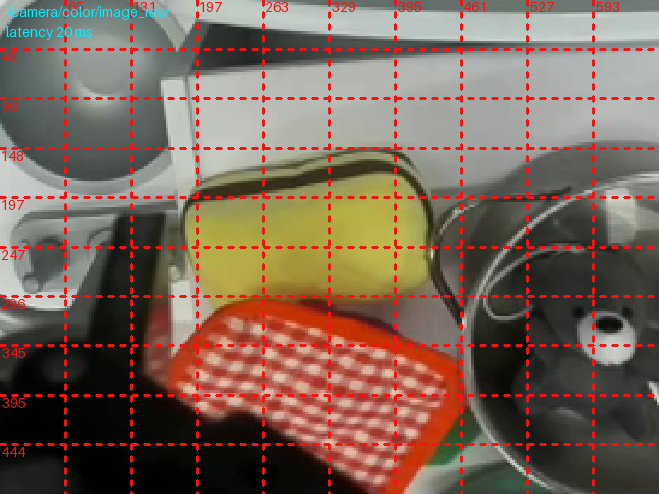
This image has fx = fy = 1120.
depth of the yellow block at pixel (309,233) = 37 cm
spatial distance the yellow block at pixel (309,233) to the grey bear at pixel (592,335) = 10 cm
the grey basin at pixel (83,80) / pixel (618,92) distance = 53 cm
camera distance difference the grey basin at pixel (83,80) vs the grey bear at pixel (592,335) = 44 cm
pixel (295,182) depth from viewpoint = 38 cm
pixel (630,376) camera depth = 40 cm
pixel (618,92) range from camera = 40 cm
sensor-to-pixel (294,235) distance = 37 cm
